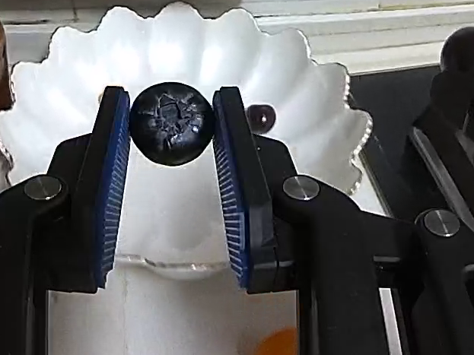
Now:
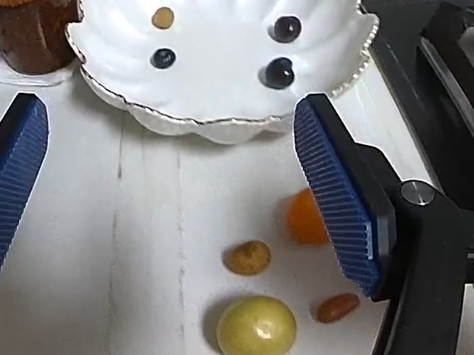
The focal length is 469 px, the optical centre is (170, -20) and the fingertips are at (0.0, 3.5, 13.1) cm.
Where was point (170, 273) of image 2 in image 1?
out of view
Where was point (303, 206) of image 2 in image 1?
[275, 350]
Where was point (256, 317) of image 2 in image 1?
out of view
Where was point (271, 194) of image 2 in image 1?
[237, 333]
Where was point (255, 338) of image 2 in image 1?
out of view
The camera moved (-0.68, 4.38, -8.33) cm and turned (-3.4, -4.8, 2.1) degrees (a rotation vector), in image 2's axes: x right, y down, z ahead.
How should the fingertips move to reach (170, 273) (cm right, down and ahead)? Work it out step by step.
In image 1: out of view, so can't triangulate
Depth ≈ 28.2 cm
Right of the camera ≈ 0.0 cm
Down from the camera ≈ 20.5 cm
Offset = (right, down, depth) - fingertips = (0.0, 20.5, 28.2) - (0.0, 3.5, 13.1) = (0.0, 17.0, 15.1) cm
Is that point where the fingertips would close? no
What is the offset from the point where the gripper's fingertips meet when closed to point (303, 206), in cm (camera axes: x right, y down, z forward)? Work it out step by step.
In image 1: (275, 350)
Lens distortion: too large to triangulate
Depth ≈ 28.8 cm
Right of the camera ≈ 9.3 cm
Down from the camera ≈ 15.7 cm
Offset = (right, down, depth) - fingertips = (9.3, 15.7, 28.8) - (0.0, 3.5, 13.1) = (9.3, 12.2, 15.7) cm
Is that point where the fingertips would close? no
